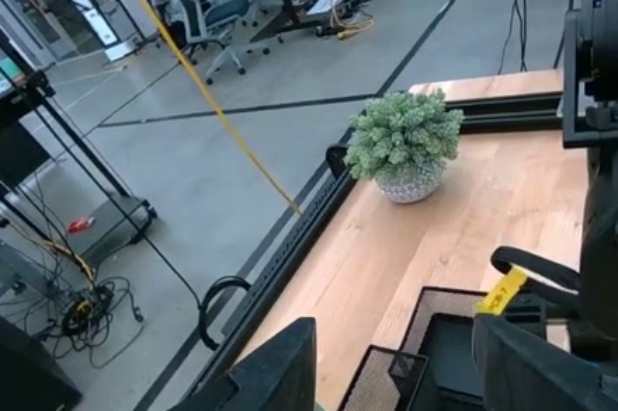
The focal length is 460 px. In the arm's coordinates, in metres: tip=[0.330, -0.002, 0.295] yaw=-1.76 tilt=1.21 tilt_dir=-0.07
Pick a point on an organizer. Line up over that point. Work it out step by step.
Organizer: at (441, 400)
Where the gripper would land: below the picture
Offset right in the picture ~ -0.018 m
Offset up in the picture ~ 0.134 m
Picture right, in the arm's axes = (cos(yaw), sin(yaw)) = (cos(-1.76), sin(-1.76)) = (-0.188, -0.982)
Picture up, in the arm's axes = (-sin(yaw), cos(yaw)) = (0.982, -0.188)
Move = offset right * picture right + offset up * picture up = -0.018 * (-0.188, -0.982) + 0.134 * (0.982, -0.188) = (0.135, -0.008) m
New position = tip + move = (0.330, -0.002) + (0.135, -0.008) = (0.465, -0.010) m
Distance to move = sqrt(0.135**2 + (-0.008)**2) = 0.135 m
Lined up before the move (within 0.02 m)? 0.135 >= 0.02, so no
